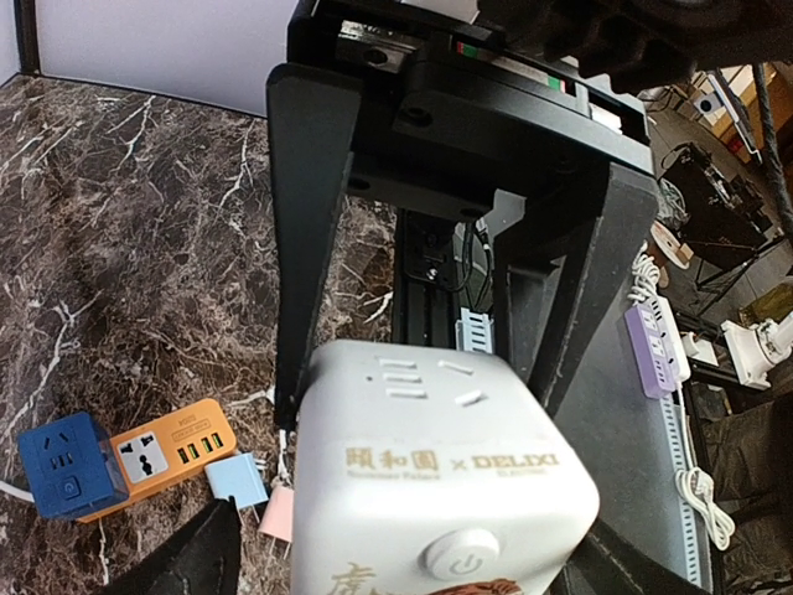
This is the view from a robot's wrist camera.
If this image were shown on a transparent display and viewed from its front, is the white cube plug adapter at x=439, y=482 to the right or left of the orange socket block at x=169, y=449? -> right
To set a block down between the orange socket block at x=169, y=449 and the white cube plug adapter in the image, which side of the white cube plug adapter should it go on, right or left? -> left
